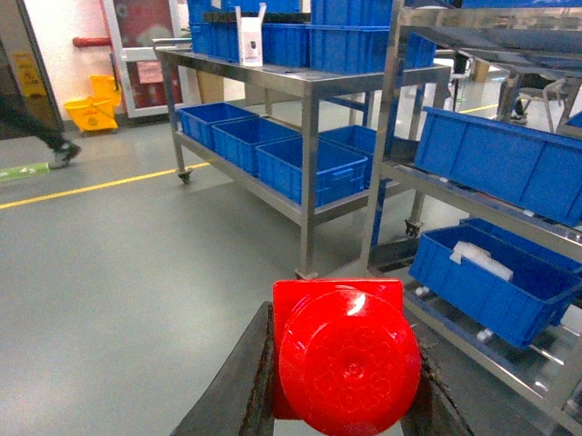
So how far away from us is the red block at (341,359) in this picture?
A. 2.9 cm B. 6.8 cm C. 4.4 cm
B
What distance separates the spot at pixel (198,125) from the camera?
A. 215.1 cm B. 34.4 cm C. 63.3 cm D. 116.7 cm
A
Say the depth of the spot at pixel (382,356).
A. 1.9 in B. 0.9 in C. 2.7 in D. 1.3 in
C
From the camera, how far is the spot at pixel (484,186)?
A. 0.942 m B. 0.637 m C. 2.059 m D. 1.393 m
A
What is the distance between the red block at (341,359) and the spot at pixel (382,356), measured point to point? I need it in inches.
0.3 in
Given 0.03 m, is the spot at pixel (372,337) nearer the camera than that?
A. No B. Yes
A
